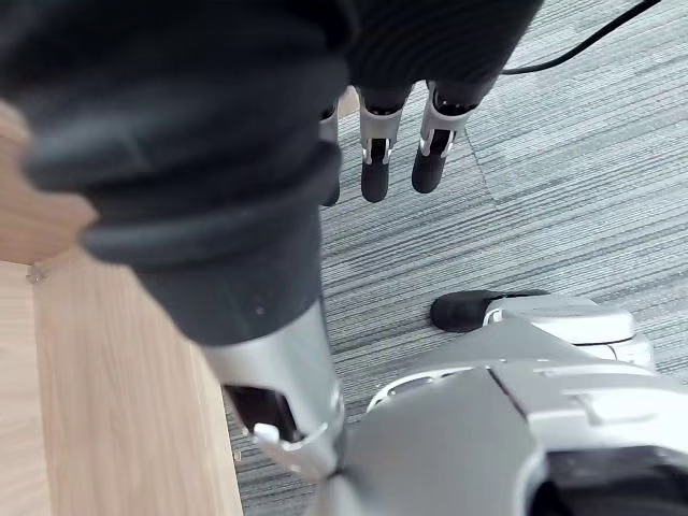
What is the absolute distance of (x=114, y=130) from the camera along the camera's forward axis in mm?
44

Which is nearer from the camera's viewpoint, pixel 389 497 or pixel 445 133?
pixel 389 497

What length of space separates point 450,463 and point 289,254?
0.061m

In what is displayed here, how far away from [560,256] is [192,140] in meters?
0.633

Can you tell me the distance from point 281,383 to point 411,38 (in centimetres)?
7.7

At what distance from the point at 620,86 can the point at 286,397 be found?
785 mm

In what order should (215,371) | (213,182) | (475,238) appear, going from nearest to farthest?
(213,182)
(215,371)
(475,238)

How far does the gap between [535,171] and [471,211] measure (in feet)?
0.415

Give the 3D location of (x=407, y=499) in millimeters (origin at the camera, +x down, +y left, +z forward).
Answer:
(53, -17, 75)

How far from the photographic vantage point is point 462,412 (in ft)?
0.278

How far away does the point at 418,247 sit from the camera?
0.599 metres

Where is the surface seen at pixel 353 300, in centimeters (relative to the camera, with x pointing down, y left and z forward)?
(5.5, -3.5, 61.3)

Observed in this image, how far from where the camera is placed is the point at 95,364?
2.103ft

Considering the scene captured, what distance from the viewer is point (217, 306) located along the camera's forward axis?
0.062 metres

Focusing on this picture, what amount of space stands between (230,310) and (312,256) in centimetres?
1.9

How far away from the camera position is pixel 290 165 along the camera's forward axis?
0.176ft

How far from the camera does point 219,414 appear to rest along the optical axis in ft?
2.017

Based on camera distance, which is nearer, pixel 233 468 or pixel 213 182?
pixel 213 182

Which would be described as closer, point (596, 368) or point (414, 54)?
point (414, 54)

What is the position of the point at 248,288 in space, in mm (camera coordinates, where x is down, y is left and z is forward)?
(3, 16, 61)

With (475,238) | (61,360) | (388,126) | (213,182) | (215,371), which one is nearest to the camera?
(213,182)

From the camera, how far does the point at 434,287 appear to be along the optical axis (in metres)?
0.582

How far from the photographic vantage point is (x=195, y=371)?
0.596m
